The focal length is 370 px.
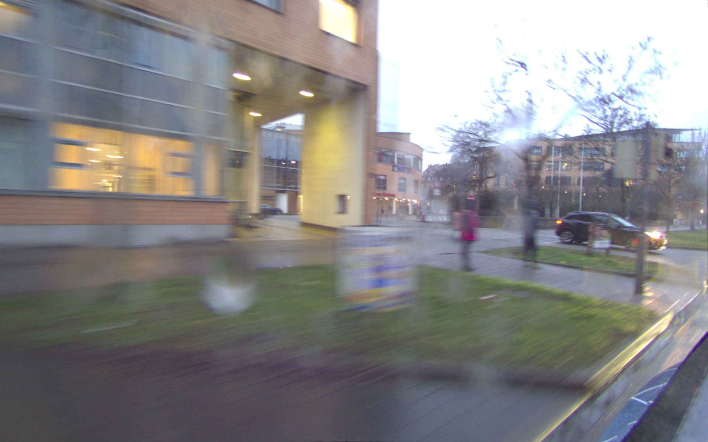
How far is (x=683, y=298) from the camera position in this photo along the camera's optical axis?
700 centimetres

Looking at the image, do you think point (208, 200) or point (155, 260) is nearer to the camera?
point (155, 260)

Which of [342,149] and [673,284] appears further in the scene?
[342,149]

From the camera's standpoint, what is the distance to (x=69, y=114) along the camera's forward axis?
936cm

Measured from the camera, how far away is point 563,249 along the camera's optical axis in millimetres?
13759

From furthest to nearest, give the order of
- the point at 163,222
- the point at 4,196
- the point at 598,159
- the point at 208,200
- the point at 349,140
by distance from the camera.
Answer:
the point at 598,159, the point at 349,140, the point at 208,200, the point at 163,222, the point at 4,196

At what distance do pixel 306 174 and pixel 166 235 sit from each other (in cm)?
991

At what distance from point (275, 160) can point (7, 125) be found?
43.0 metres

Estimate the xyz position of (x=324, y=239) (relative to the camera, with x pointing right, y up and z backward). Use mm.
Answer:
(-968, -845, -14235)

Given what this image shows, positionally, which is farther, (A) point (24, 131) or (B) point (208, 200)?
(B) point (208, 200)

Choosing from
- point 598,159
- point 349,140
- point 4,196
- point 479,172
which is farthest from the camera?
point 479,172

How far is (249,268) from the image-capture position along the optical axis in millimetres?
7046

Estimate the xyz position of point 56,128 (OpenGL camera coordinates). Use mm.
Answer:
(-10478, 3051, -13113)

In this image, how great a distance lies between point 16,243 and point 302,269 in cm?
718

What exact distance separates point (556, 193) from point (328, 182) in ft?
113

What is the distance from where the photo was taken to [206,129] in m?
11.8

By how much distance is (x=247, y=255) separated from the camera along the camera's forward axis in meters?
9.35

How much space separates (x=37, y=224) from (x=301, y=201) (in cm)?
1236

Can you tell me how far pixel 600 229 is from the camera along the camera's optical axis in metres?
12.5

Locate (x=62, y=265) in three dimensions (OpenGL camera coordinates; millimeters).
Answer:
(-5529, -912, -7071)

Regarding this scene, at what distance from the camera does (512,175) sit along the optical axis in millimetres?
31779

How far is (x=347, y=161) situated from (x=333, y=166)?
3.55 ft

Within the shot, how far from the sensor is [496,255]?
11.6m
